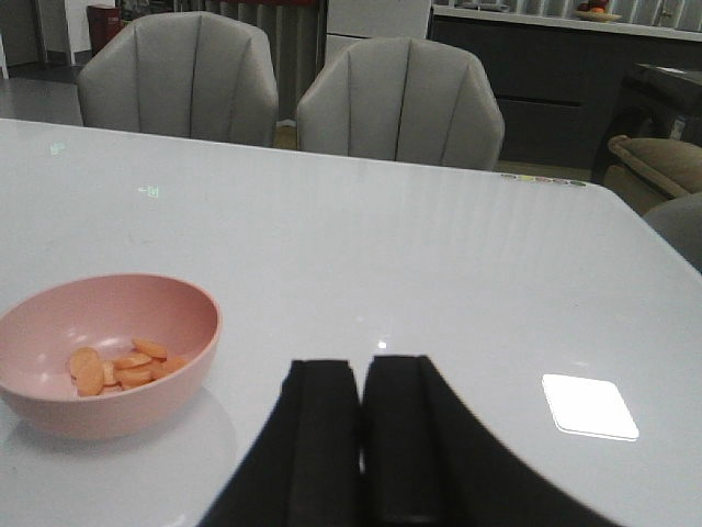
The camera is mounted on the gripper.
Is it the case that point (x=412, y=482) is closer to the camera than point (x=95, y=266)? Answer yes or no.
Yes
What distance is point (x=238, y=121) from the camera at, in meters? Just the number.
1.337
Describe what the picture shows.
A pink bowl holding orange slices sits on a glossy white table, with dark gripper fingers in the foreground and grey chairs behind the table.
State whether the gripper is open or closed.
The gripper is closed.
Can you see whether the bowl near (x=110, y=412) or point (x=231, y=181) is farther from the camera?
point (x=231, y=181)
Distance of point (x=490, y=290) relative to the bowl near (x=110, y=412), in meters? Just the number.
0.374
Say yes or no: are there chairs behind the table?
Yes, there are.
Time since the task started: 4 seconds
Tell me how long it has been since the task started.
4 seconds
